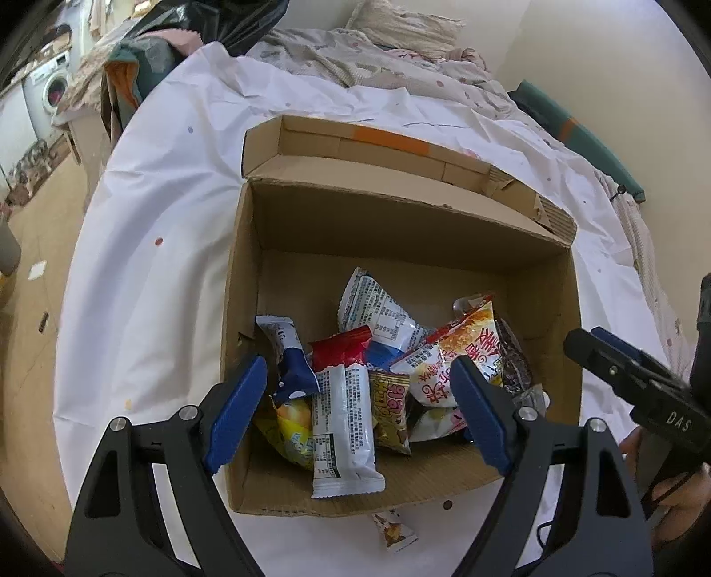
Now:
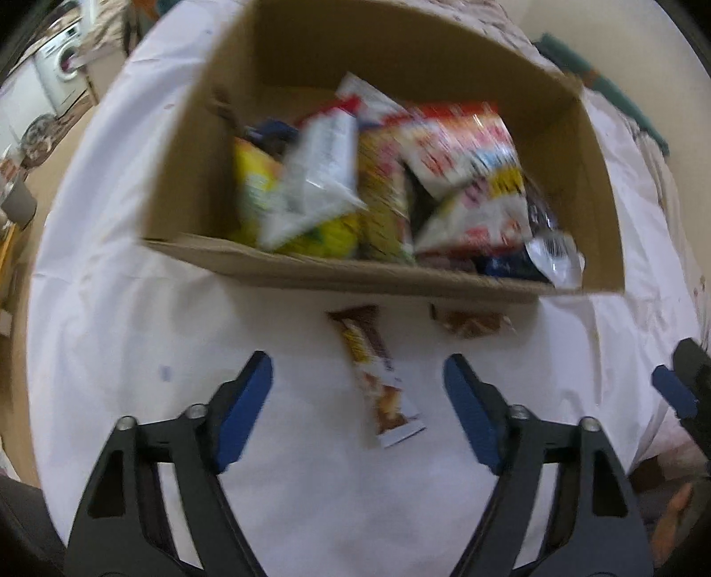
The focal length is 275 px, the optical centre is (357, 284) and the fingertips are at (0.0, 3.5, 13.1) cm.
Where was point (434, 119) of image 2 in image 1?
[435, 343]
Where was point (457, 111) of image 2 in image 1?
[455, 324]
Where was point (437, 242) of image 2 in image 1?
[429, 439]
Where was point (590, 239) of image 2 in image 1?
[556, 378]
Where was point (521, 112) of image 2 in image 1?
[510, 261]
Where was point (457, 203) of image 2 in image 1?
[446, 414]
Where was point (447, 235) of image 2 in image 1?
[436, 436]
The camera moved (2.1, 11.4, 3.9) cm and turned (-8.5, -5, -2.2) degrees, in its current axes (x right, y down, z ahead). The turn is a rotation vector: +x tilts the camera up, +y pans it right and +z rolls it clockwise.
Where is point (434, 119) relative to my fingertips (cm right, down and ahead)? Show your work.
Match in image 1: (435, 343)
Lens distortion: too large to triangulate
Depth ≈ 13.6 cm
Right of the camera ≈ 4.6 cm
Down from the camera ≈ -9.8 cm
From the fingertips = (right, down, depth) - fingertips = (4.6, -9.8, 13.6) - (0.0, 3.5, 13.1) = (4.6, -13.3, 0.5) cm
Would closing now pinch that exact spot? no
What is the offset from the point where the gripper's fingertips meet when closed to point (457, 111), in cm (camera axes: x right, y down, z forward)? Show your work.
Match in image 1: (455, 324)
Lens distortion: too large to triangulate
Depth ≈ 14.1 cm
Right of the camera ≈ 6.4 cm
Down from the camera ≈ -11.1 cm
From the fingertips = (right, down, depth) - fingertips = (6.4, -11.1, 14.1) - (0.0, 3.5, 13.1) = (6.4, -14.6, 1.0) cm
Would closing now pinch that exact spot? no
